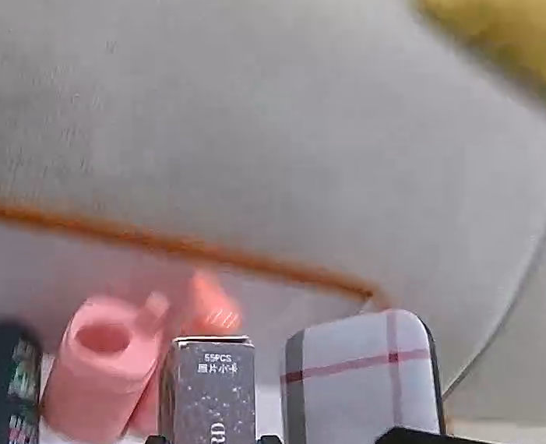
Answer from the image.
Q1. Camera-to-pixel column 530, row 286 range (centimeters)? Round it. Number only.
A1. 46

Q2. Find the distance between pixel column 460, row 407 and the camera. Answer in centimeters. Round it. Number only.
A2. 51

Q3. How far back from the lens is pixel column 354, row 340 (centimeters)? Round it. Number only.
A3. 18

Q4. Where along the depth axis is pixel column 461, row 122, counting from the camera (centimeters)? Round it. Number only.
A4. 37

